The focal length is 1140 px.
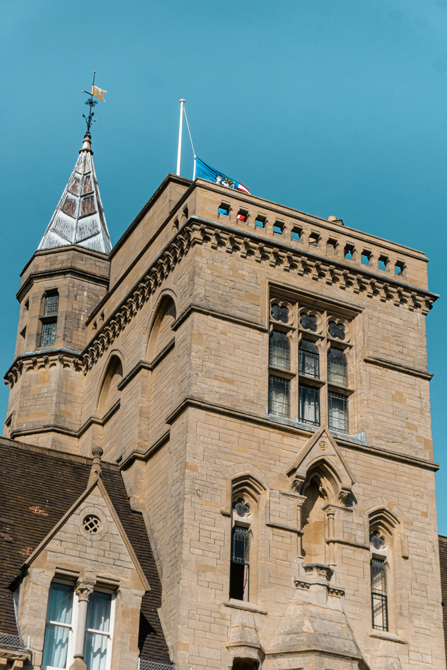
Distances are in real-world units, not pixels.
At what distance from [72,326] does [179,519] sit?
1198cm

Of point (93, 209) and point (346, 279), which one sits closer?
point (346, 279)

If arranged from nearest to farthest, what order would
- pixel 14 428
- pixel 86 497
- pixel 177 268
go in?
pixel 86 497
pixel 177 268
pixel 14 428

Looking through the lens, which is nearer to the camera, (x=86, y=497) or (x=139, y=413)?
(x=86, y=497)

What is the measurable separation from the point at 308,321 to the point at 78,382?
28.1 ft

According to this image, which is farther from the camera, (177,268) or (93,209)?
(93,209)

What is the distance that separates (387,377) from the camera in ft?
93.5

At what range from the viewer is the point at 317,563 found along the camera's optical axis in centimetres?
2522

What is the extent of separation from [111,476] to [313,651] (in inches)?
292

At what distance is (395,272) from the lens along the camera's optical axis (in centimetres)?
3028

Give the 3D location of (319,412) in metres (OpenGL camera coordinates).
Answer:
(2.34, -1.89, -27.64)

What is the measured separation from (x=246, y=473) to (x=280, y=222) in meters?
7.18

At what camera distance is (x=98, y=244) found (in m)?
37.0

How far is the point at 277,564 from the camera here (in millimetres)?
24516

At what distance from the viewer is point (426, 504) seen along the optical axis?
89.8 feet

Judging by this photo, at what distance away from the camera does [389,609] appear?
2570cm

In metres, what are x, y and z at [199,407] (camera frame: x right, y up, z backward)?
(-0.53, -1.61, -25.33)

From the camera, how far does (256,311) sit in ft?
89.8

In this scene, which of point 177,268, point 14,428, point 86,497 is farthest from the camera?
point 14,428

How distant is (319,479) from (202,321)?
4530 millimetres

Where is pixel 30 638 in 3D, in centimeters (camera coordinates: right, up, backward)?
(-361, -567, -2122)

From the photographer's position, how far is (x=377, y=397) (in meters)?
28.0

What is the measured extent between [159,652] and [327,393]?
8191 millimetres
